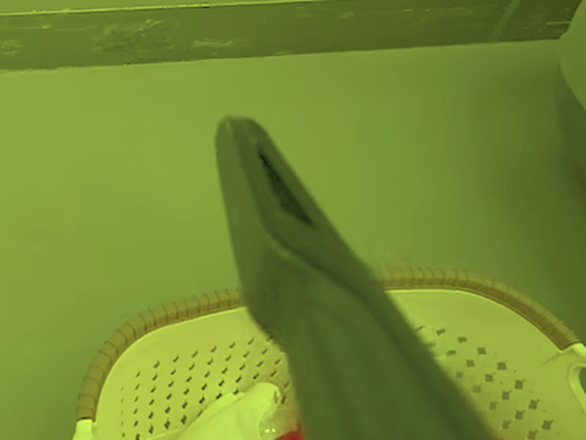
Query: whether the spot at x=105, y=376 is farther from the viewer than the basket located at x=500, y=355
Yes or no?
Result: no
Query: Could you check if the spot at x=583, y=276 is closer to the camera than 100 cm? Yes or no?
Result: yes
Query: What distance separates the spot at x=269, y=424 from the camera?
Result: 45.2 cm
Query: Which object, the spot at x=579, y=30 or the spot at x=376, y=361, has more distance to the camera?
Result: the spot at x=579, y=30
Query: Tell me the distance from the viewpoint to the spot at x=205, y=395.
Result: 44.6 cm
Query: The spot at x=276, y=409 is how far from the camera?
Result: 45.7 cm
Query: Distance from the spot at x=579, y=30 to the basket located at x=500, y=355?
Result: 31.5 cm
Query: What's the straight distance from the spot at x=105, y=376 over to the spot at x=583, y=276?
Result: 45.4 cm
